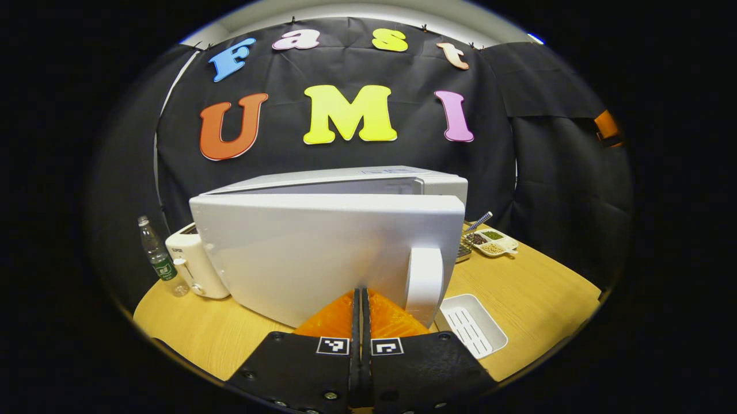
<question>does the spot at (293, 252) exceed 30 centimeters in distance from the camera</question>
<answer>no</answer>
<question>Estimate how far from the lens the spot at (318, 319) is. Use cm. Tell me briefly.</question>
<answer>Its depth is about 9.1 centimeters.</answer>
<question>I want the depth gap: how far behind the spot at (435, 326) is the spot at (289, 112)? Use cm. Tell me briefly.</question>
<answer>Something like 33.9 centimeters.</answer>
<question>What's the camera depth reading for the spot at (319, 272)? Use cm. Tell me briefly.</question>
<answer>Maybe 14.2 centimeters.</answer>
